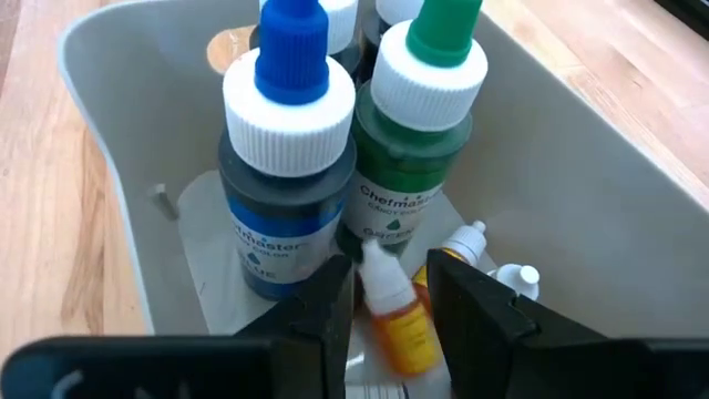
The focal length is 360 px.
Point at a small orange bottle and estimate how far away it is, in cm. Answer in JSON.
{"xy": [396, 305], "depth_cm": 12.5}
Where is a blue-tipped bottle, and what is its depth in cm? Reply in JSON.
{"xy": [281, 166], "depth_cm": 8.0}
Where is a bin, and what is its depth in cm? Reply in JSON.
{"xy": [599, 190], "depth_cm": 11.4}
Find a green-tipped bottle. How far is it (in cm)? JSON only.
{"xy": [415, 144], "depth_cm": 9.8}
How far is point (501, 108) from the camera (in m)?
0.142
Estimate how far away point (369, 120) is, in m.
0.100
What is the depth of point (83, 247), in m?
0.148
